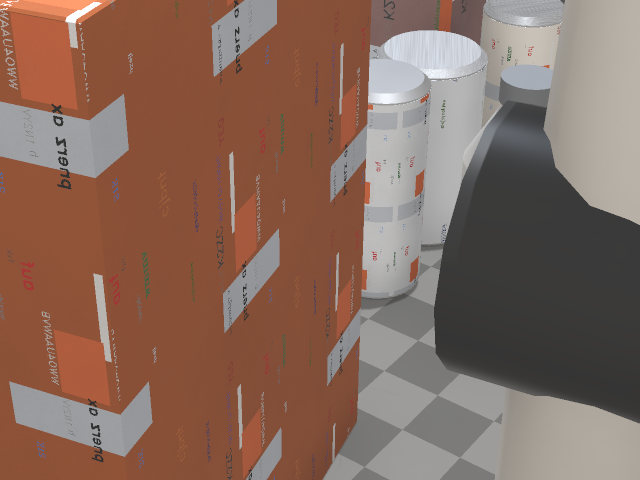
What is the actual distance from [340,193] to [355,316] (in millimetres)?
84

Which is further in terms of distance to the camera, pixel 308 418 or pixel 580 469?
pixel 308 418

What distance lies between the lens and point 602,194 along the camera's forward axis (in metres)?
0.35

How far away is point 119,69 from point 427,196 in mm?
432

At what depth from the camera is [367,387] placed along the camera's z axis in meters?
0.64

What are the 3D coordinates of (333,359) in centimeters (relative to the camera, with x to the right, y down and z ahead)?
(0.6, 5.5, 55.0)

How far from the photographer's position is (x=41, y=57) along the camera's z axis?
0.986 ft

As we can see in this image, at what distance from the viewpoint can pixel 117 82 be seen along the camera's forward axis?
314 millimetres

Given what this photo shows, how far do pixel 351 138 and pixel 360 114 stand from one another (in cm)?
1.2

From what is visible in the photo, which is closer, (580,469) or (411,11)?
(580,469)

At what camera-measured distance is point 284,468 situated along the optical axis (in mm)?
517

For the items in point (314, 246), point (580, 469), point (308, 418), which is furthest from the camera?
point (308, 418)

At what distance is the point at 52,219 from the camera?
1.075 feet

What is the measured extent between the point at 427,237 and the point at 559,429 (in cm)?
36.0

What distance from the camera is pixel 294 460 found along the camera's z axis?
1.733 feet

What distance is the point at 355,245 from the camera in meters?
0.54

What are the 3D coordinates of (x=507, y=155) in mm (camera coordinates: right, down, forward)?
(58, -26, 368)

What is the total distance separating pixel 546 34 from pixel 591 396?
0.40m

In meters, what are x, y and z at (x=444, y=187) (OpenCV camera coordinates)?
(0.076, -0.032, 0.727)

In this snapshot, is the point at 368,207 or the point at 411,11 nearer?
the point at 368,207

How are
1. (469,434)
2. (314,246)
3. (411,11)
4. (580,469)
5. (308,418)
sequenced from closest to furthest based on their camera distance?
(580,469)
(314,246)
(308,418)
(469,434)
(411,11)

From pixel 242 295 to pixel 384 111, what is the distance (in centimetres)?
23.2

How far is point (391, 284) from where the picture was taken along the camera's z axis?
0.69 meters
